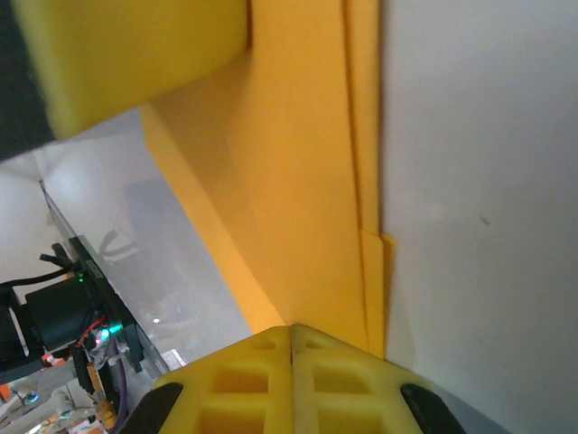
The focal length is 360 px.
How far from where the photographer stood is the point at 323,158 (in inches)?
2.60

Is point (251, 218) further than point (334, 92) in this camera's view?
Yes

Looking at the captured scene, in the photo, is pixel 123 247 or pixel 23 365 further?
pixel 23 365

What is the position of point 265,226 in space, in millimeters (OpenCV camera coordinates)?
(-6, 2, 91)

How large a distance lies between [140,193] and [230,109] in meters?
0.102

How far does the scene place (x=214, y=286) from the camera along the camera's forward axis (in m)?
0.133

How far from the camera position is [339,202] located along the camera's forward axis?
0.219 ft

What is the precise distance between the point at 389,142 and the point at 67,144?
0.299 meters

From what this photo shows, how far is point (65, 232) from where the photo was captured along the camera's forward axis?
19.71 inches

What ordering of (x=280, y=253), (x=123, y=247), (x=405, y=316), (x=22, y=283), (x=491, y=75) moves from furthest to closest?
(x=22, y=283) > (x=123, y=247) > (x=280, y=253) > (x=405, y=316) > (x=491, y=75)

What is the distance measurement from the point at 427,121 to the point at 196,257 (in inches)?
4.23

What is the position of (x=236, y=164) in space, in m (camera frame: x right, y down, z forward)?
(-0.013, -0.014, 0.091)

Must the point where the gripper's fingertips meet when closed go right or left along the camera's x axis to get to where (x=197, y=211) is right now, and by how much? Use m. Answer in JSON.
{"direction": "left", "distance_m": 0.032}

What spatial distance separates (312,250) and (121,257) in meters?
0.217

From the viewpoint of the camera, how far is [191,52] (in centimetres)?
6.2

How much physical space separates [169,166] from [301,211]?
6.8 centimetres

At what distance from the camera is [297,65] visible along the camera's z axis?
0.063 metres

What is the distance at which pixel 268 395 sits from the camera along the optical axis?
60 millimetres

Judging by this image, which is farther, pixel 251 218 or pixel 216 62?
pixel 251 218

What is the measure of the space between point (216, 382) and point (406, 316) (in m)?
0.038

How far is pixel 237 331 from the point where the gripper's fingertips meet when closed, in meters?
0.042

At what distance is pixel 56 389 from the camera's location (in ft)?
3.759

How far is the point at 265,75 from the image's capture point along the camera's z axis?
70 millimetres

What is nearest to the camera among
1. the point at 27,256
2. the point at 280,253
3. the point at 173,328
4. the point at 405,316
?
the point at 405,316

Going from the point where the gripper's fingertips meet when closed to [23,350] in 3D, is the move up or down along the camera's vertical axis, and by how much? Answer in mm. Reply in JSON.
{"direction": "down", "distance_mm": 87}

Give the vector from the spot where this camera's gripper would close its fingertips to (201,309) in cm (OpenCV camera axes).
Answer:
(-3.8, 0.6, 5.9)

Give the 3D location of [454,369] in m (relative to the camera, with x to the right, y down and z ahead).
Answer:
(0.028, 0.026, 0.059)
